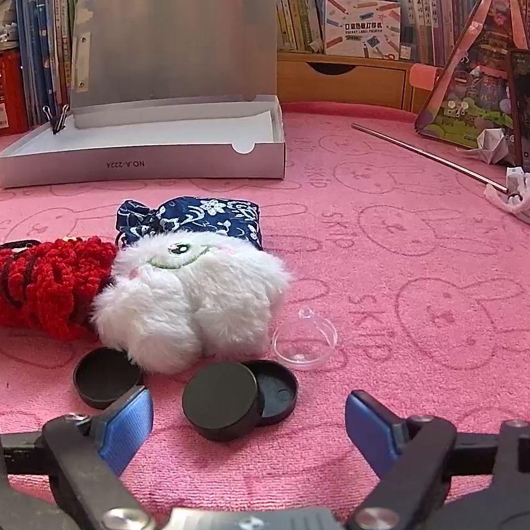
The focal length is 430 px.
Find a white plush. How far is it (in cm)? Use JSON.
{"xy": [188, 294], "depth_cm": 19.6}
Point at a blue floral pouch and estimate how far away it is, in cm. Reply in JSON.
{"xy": [199, 213], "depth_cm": 26.5}
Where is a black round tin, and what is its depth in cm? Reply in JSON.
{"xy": [223, 400], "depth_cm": 17.0}
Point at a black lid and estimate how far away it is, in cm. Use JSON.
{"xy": [107, 378], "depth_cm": 19.0}
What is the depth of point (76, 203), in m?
0.35
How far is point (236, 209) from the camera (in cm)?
27.9
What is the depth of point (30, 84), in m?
0.58
